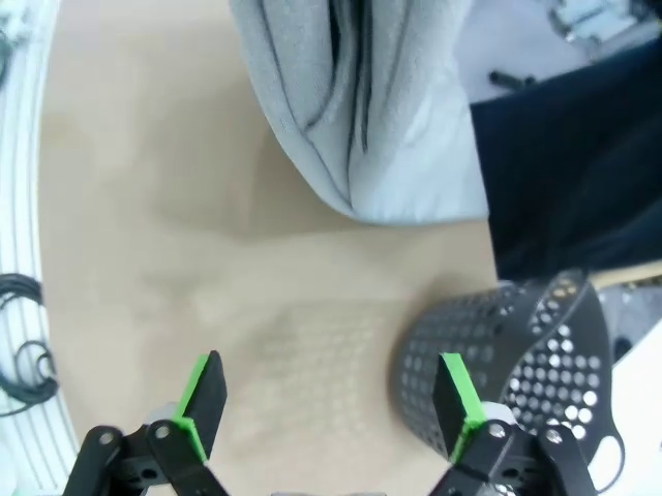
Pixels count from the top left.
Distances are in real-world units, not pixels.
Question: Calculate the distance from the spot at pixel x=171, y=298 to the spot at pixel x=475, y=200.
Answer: ~0.433 m

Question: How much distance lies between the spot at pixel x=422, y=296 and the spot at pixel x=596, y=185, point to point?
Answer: I'd say 0.284 m.

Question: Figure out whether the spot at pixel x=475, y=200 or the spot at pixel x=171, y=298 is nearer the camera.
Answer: It looks like the spot at pixel x=171, y=298 is nearer.

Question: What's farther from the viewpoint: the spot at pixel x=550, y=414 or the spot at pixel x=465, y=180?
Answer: The spot at pixel x=465, y=180 is further.

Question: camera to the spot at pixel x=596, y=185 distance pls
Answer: That's 0.402 m.

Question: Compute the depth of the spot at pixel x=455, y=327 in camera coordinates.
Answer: Close to 0.356 m.

